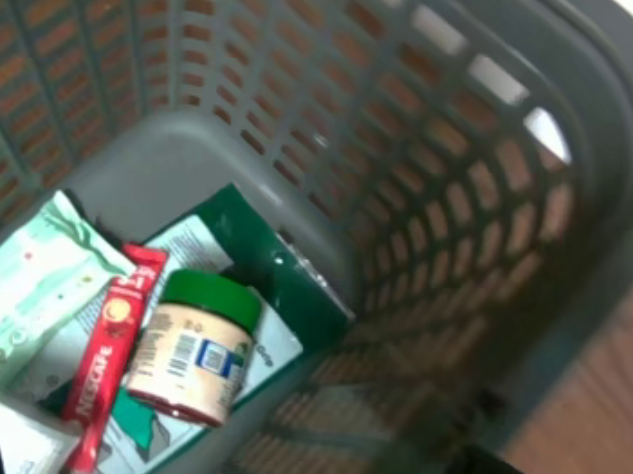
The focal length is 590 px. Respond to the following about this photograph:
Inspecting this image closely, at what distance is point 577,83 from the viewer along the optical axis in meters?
0.26

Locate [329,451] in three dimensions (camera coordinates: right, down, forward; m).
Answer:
(0.005, 0.091, 0.247)

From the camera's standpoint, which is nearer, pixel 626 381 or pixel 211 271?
pixel 211 271

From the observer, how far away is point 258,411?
395 millimetres

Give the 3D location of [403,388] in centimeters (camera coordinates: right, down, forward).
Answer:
(3.5, 6.3, 24.8)

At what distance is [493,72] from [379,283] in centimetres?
17.8

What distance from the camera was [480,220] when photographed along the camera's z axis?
0.32m

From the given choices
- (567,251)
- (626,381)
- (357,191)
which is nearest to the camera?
(567,251)

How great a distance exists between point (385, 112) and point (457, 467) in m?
0.27

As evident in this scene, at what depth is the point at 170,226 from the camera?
433 mm

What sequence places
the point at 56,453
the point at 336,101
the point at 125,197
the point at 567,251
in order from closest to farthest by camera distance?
the point at 567,251 → the point at 56,453 → the point at 336,101 → the point at 125,197

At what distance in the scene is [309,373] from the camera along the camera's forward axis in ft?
1.35

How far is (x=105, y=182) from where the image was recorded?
434 millimetres

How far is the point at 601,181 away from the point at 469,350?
0.08 metres

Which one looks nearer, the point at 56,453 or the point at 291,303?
the point at 56,453

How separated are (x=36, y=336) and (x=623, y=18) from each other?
1.151 ft

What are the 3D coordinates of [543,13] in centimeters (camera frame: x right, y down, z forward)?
(8.7, -8.7, 25.1)

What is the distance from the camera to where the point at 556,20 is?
251 mm

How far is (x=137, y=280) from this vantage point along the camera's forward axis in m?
0.40

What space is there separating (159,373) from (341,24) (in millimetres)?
218

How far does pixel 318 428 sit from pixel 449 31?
19.6 centimetres

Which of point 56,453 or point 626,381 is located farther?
point 626,381

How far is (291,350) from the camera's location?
41.5 centimetres
